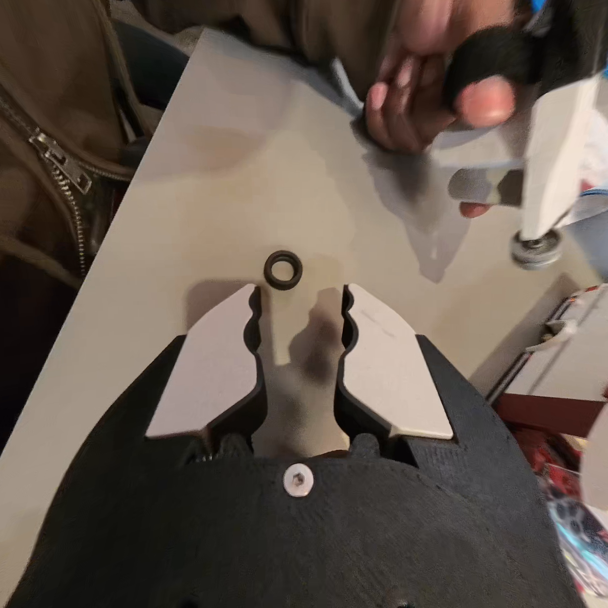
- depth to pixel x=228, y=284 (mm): 156
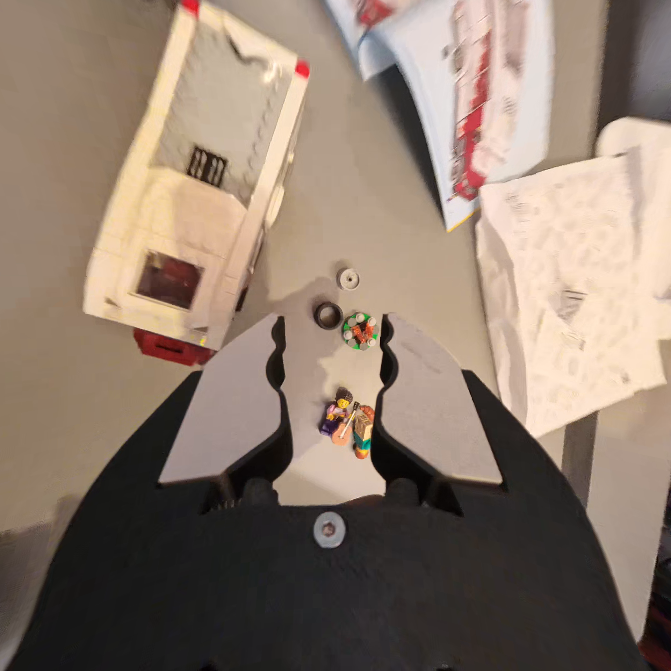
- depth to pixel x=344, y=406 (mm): 243
